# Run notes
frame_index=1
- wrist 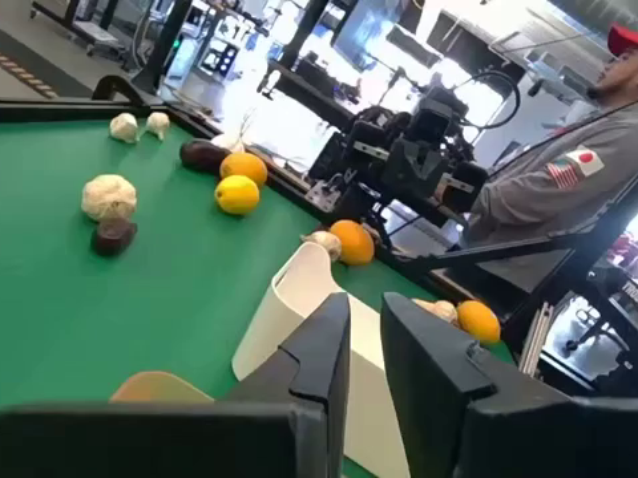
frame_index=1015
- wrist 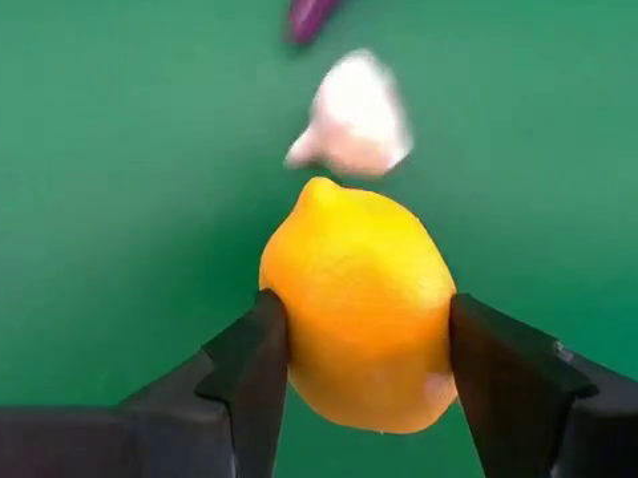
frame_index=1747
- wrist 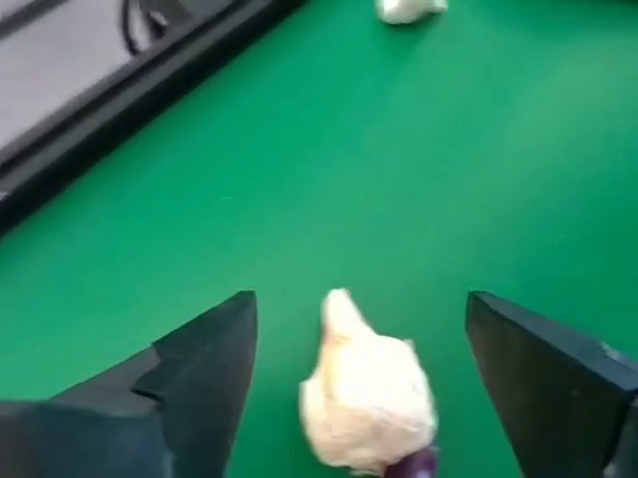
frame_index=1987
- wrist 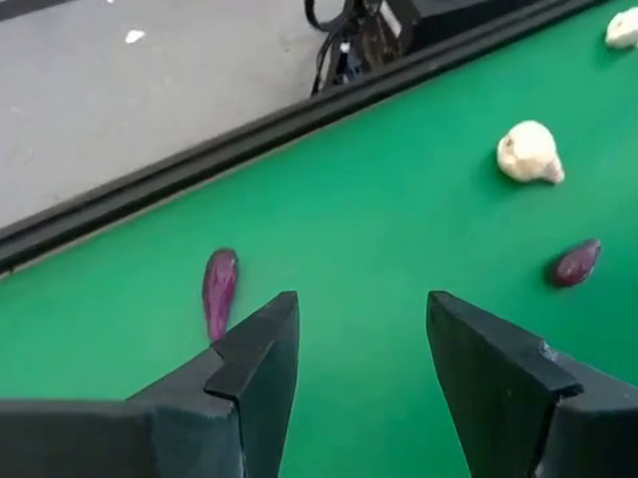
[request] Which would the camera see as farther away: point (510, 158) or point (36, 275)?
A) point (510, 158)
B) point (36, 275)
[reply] A)
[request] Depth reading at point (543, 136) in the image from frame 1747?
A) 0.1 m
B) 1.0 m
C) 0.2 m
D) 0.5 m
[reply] C)
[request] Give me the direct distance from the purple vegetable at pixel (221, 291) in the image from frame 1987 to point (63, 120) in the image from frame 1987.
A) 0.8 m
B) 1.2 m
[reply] B)
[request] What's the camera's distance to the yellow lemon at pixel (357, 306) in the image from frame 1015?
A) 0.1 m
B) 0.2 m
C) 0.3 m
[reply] A)
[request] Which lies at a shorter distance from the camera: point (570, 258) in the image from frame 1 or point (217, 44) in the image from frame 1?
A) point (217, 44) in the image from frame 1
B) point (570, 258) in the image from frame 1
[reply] B)
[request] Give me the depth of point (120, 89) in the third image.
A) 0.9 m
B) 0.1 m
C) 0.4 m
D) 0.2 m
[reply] D)
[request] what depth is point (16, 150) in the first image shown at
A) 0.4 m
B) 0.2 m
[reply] A)
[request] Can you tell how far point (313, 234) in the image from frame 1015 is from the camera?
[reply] 0.1 m
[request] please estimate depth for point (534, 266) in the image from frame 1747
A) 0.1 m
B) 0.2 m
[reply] B)
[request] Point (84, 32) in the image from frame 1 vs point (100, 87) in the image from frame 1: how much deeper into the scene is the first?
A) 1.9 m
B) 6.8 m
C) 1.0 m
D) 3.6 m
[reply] D)
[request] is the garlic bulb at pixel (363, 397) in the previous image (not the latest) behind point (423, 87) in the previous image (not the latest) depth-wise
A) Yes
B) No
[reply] B)
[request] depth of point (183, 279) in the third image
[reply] 0.2 m
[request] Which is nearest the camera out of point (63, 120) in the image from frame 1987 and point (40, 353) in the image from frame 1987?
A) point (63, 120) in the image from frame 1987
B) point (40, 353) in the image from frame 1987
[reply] B)
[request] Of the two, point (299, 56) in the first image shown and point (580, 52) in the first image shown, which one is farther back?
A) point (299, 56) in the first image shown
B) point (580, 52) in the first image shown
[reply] B)
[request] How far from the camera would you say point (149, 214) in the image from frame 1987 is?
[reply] 0.3 m
